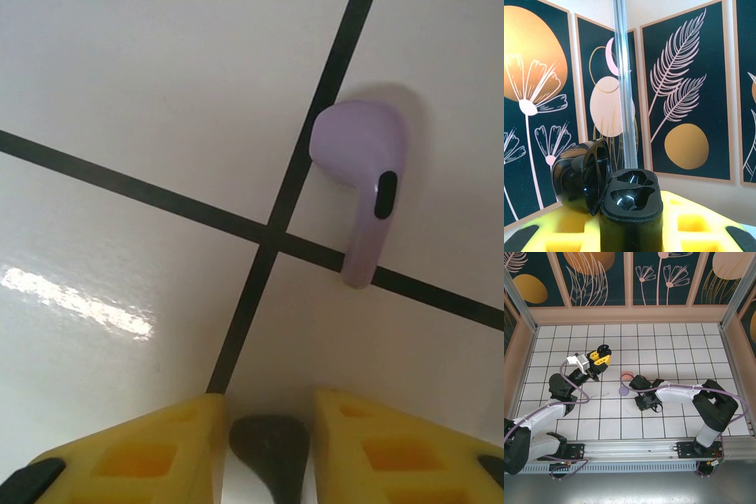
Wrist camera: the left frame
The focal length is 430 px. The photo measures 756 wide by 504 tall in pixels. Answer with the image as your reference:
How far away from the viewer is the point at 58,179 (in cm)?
8.4

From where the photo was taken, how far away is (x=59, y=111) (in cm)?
8.1

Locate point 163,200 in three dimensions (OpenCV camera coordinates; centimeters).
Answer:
(-1.7, -1.0, 8.4)

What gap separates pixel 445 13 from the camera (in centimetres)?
7.3

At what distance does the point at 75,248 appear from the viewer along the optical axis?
87 mm

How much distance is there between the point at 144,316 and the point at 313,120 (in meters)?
0.052

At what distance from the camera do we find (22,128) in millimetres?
82

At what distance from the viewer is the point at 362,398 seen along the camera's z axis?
0.091 metres

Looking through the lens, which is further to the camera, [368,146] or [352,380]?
[352,380]

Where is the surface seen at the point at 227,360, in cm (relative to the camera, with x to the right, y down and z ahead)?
(-0.5, 2.3, 9.1)

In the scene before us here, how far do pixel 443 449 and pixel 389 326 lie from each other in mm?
27

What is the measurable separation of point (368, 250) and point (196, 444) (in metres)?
0.043

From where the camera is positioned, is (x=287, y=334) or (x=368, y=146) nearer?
(x=368, y=146)

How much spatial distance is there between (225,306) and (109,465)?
0.035m

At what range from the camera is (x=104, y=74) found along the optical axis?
3.11 inches

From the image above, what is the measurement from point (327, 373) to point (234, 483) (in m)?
0.035

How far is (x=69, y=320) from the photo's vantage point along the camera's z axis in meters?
0.092

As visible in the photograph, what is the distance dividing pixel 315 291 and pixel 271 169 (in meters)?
0.026

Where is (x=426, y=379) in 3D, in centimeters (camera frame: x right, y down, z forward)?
(3.7, 2.6, 8.9)

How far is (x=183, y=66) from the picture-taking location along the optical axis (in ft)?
0.255
